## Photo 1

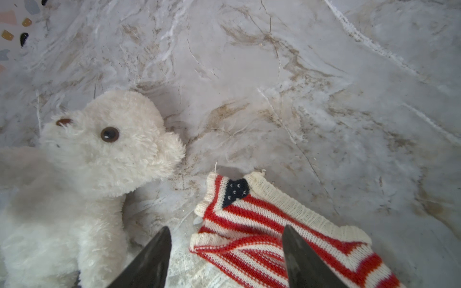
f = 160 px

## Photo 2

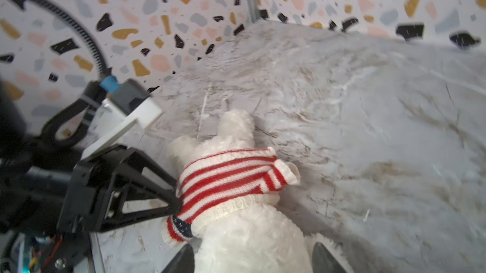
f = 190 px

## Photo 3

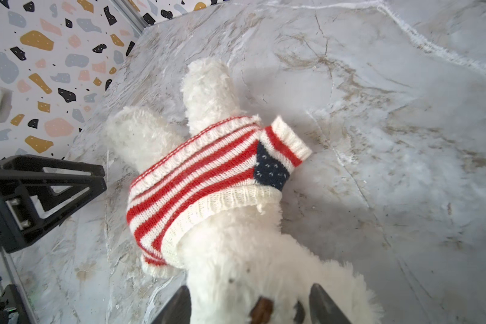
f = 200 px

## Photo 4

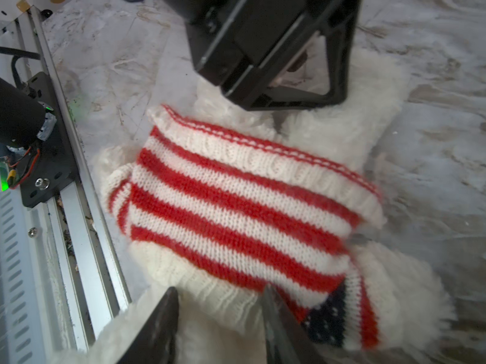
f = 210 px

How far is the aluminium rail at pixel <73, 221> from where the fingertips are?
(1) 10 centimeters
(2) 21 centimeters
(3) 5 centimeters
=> (2) 21 centimeters
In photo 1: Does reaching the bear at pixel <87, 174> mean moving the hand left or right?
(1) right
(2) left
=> (2) left
